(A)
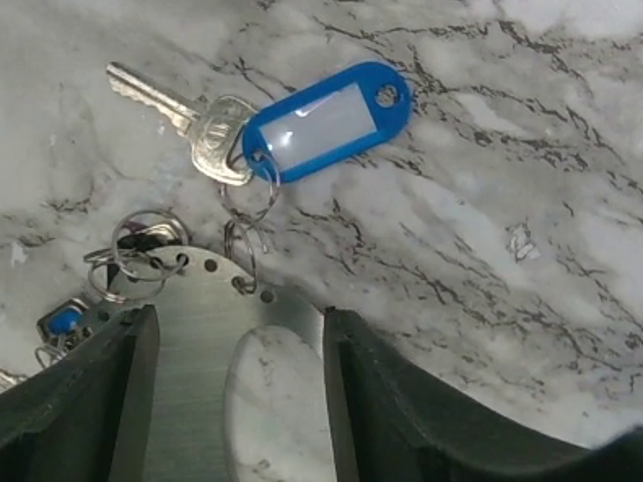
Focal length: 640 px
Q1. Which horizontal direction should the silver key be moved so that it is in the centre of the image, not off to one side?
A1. right

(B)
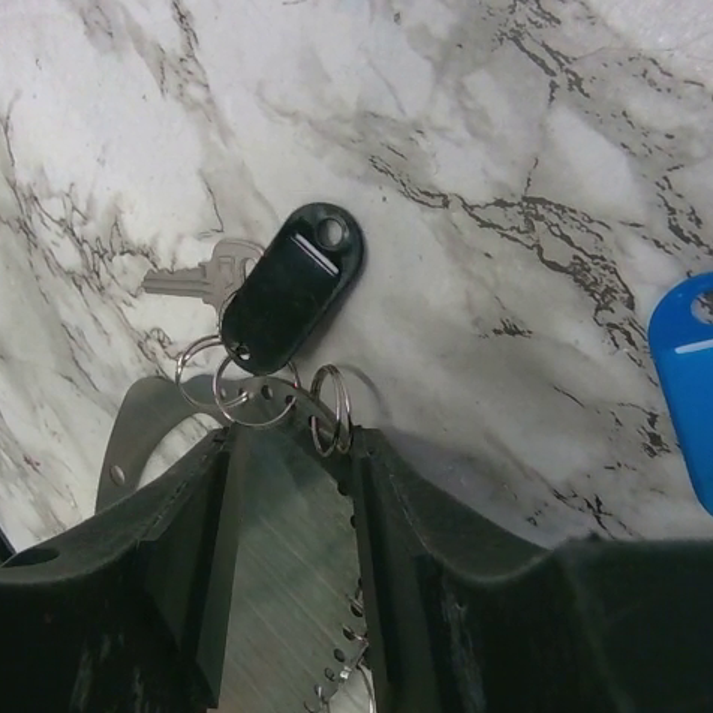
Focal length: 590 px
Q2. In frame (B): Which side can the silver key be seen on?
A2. left

